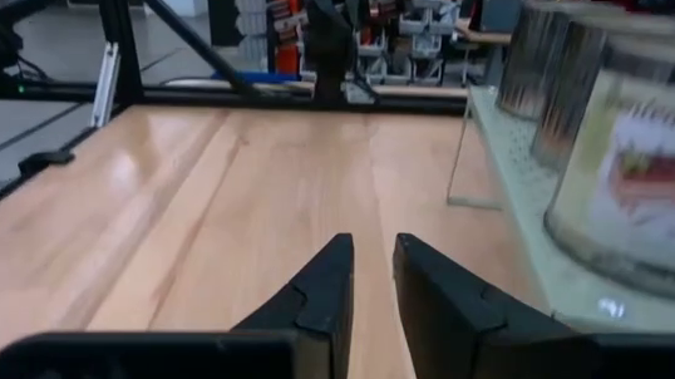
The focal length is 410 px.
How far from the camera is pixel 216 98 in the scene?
73.6 cm

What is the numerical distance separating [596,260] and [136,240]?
38.2 centimetres

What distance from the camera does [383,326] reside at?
31.9 cm

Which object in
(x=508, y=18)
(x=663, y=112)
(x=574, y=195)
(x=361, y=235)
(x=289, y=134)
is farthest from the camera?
(x=508, y=18)

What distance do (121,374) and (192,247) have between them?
37.7 centimetres

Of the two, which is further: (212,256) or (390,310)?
(212,256)

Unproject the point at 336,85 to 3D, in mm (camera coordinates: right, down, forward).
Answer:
(-1, -186, 725)

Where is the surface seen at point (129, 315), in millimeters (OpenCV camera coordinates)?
(-162, 99, 316)

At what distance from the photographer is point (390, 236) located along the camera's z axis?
0.422 m

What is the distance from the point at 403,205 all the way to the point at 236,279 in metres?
0.214

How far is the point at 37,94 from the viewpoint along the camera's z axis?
74.7 cm

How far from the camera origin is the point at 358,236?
42.0 centimetres

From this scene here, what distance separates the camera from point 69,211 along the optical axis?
0.434m

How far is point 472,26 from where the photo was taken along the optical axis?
85.82 inches

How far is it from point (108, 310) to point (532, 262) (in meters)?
0.308

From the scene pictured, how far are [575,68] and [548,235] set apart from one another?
4.05 inches

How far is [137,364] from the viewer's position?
0.036 meters

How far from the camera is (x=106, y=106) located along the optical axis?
0.654 meters

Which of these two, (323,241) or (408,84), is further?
(408,84)

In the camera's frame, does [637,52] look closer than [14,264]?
Yes

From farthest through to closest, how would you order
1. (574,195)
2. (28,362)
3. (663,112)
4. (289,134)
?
(289,134)
(574,195)
(663,112)
(28,362)

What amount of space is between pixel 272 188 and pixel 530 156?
0.306 metres

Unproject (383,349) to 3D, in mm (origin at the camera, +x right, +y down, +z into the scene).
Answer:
(34, 117, 300)
